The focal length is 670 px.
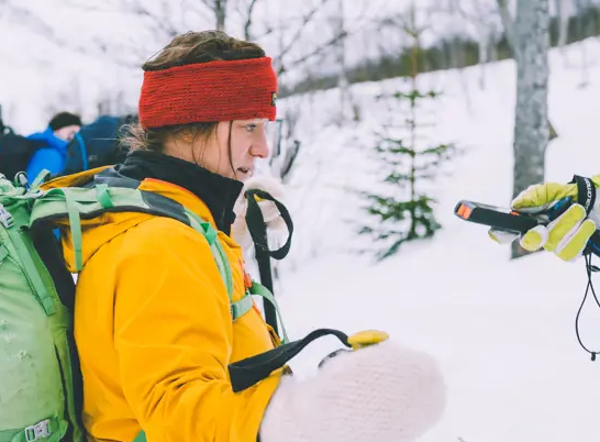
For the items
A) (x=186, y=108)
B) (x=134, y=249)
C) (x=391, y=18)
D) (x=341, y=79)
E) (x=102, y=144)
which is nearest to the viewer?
(x=134, y=249)

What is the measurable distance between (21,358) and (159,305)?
320mm

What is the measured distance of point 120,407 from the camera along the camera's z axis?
4.78 feet

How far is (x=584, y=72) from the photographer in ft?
64.1

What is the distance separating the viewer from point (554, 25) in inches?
1381

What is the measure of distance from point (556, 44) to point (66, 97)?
2285cm

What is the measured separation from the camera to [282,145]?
9.60m

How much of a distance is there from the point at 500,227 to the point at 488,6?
27.2 metres

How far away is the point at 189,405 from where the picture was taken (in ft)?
3.84

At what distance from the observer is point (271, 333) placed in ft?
6.03

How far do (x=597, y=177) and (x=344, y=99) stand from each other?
16.4m

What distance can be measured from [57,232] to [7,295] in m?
0.23

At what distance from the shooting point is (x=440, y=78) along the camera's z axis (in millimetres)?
26502

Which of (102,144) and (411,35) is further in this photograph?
(411,35)

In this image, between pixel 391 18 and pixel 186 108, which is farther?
pixel 391 18

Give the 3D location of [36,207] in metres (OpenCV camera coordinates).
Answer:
(-0.58, -0.03, 1.51)

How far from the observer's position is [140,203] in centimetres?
146

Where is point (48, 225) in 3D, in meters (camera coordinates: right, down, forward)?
(-0.55, 0.01, 1.52)

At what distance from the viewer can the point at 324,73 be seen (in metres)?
20.0

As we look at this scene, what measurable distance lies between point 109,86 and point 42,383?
1085 inches

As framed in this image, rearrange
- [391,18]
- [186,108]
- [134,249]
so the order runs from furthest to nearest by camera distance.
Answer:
1. [391,18]
2. [186,108]
3. [134,249]

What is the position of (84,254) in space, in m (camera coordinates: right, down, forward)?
(-0.46, 0.07, 1.46)

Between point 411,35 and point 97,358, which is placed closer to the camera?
point 97,358
